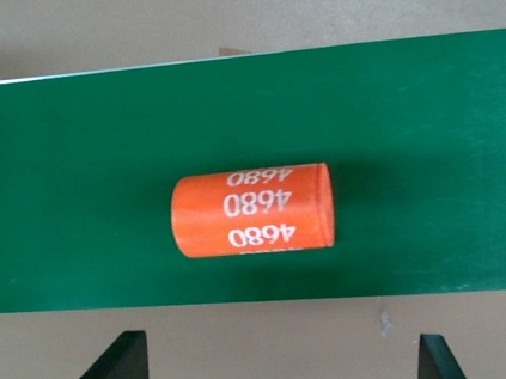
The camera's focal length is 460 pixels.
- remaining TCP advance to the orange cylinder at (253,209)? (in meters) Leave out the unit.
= 0.073
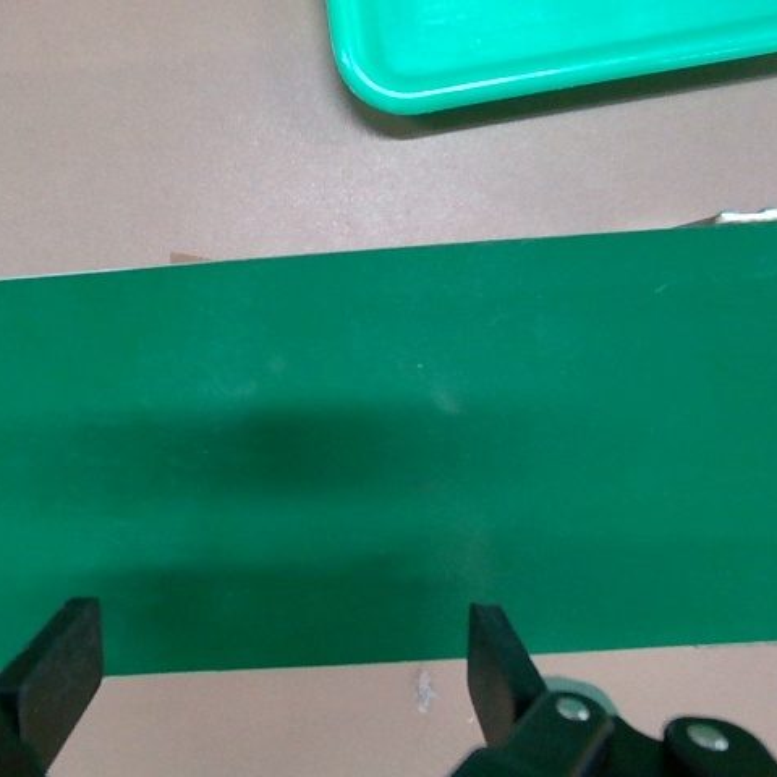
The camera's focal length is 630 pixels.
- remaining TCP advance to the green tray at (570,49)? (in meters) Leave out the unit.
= 0.122
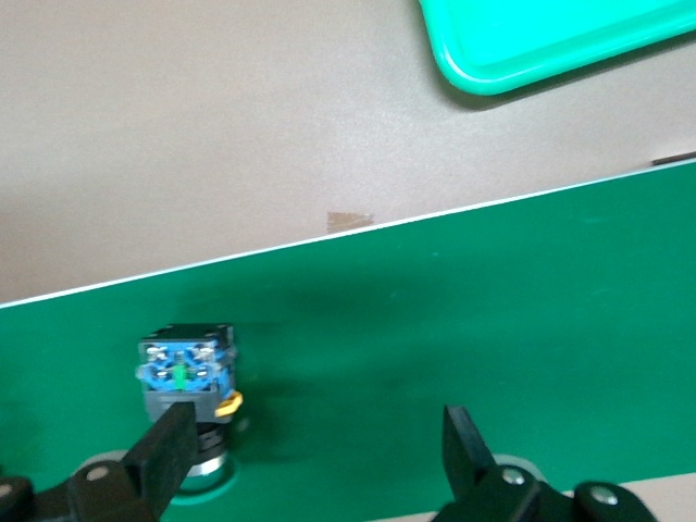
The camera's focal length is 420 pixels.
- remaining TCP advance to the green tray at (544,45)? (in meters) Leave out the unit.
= 0.103
